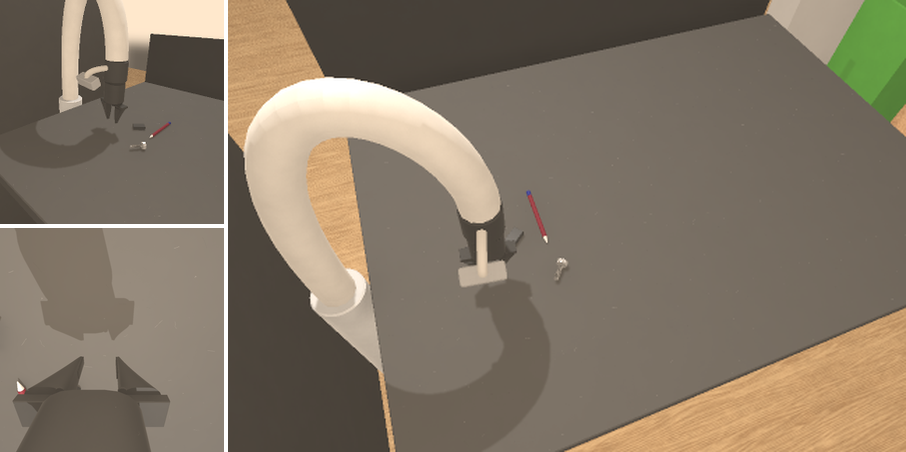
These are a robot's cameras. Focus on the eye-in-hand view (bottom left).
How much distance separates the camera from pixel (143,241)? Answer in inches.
4.9
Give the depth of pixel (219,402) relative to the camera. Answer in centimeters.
21.2
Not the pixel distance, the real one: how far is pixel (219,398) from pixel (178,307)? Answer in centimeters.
16.3
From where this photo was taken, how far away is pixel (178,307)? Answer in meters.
0.150
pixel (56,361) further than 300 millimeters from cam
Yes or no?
No.
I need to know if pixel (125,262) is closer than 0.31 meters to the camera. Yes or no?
Yes.
